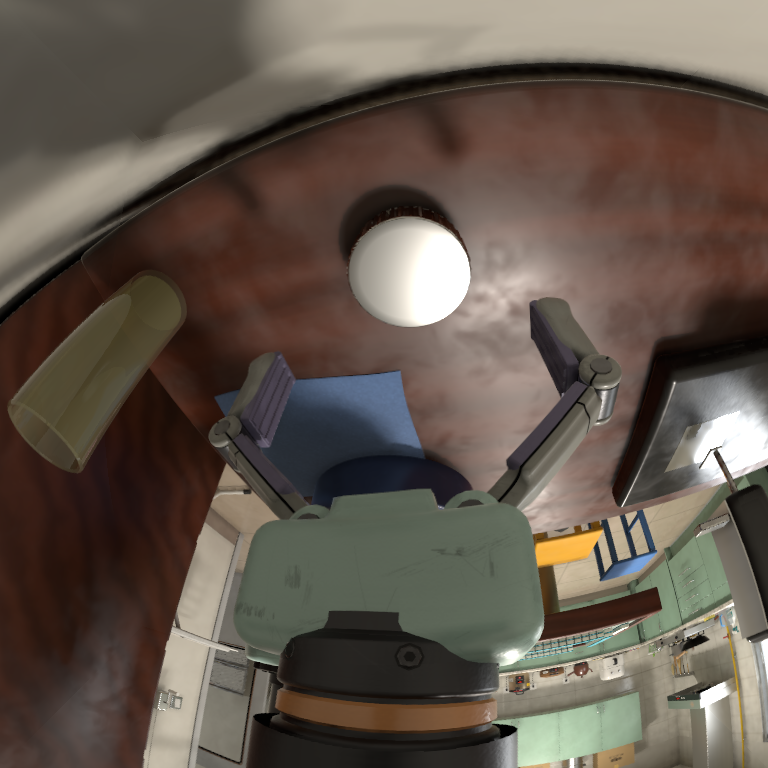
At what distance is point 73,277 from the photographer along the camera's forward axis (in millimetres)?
229

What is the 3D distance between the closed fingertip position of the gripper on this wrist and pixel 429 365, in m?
0.116

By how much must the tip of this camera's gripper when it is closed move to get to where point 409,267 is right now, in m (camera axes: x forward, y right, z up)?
(0.045, 0.006, 0.043)

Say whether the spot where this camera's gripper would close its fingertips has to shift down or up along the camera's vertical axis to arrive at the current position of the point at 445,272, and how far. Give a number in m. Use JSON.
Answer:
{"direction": "up", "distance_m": 0.041}

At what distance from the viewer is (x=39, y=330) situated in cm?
19.4

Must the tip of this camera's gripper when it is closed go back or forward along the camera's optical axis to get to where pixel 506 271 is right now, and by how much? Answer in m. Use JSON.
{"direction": "forward", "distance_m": 0.064}

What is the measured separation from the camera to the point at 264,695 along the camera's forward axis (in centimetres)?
203.4

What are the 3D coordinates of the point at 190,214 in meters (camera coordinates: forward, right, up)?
(0.175, -0.115, 0.101)

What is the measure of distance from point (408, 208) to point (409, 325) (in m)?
0.064

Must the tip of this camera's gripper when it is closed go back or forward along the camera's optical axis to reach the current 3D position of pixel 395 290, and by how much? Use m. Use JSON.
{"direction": "forward", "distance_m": 0.054}

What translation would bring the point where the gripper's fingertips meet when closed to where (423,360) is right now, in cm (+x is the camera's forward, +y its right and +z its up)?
(11.1, 2.0, 0.0)

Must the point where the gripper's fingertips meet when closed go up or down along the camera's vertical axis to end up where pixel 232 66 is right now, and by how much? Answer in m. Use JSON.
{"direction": "up", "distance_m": 0.049}

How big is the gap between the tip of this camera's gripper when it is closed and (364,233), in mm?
69

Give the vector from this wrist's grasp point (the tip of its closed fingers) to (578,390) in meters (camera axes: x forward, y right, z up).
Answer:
(-0.050, 0.041, -0.017)

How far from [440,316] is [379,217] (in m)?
0.062

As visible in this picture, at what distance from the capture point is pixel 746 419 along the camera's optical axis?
8.59 inches

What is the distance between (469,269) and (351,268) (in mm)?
60

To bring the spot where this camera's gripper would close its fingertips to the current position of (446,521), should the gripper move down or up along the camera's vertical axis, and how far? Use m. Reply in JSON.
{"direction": "down", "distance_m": 0.038}

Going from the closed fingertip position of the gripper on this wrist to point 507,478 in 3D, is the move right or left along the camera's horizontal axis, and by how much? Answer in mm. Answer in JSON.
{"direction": "right", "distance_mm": 20}

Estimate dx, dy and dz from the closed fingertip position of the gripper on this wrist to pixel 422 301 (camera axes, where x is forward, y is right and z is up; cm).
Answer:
(5.7, 1.4, 2.8)
